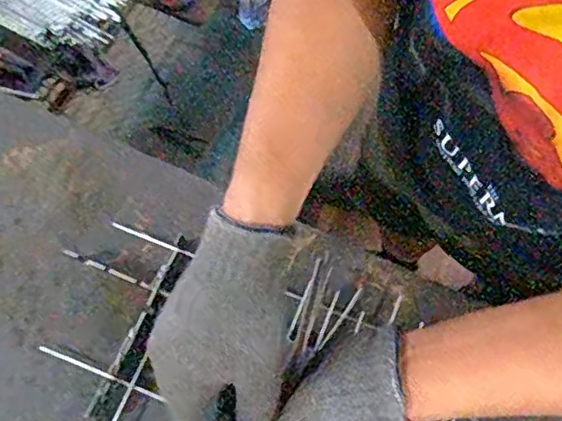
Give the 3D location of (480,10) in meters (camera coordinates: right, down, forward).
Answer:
(0.096, -0.095, 0.271)

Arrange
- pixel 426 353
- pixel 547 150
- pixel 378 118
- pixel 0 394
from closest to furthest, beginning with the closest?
pixel 547 150 → pixel 426 353 → pixel 378 118 → pixel 0 394

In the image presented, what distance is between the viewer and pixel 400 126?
0.395 meters

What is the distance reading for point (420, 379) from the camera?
351 mm

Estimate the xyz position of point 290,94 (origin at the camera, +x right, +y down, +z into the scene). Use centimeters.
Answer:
(0.8, -7.9, 40.1)

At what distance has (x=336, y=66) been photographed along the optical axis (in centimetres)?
39.6

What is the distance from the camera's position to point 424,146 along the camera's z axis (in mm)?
393

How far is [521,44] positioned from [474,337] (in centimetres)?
17.7

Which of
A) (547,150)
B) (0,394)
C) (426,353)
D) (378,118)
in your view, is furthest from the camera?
(0,394)

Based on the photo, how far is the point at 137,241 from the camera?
1.823 ft

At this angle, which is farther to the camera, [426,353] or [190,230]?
[190,230]

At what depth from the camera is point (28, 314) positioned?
1.794 feet

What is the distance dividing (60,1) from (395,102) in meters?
0.581

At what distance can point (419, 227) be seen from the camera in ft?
1.282

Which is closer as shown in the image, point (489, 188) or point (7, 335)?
point (489, 188)

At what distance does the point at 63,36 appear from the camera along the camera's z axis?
80.0 centimetres

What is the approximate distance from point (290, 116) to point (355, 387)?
0.597ft

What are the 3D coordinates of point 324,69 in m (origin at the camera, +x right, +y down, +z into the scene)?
(0.031, -0.095, 0.397)

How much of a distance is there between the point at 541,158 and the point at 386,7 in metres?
0.140

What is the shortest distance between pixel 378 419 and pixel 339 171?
6.44 inches

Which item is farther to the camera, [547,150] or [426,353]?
[426,353]

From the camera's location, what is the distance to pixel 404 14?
0.368 meters

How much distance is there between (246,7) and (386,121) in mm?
982
